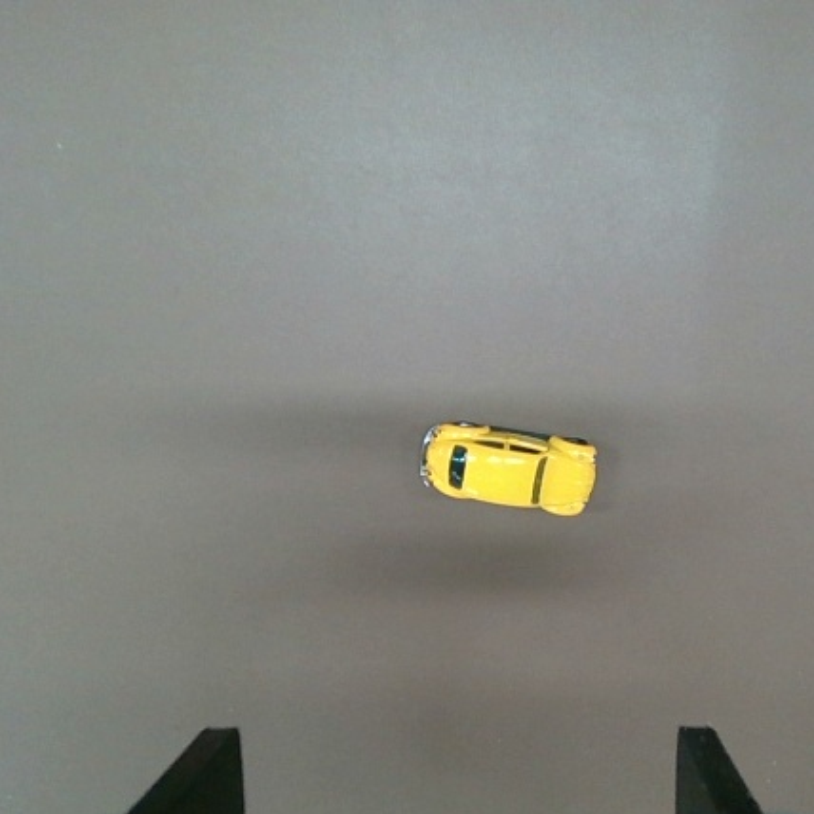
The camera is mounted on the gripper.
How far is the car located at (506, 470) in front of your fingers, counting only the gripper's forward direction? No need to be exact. 28 cm.
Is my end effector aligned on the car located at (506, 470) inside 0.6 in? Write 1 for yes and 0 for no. 0
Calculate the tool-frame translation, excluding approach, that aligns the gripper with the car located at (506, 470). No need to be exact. Right 1 cm; up 3 cm.
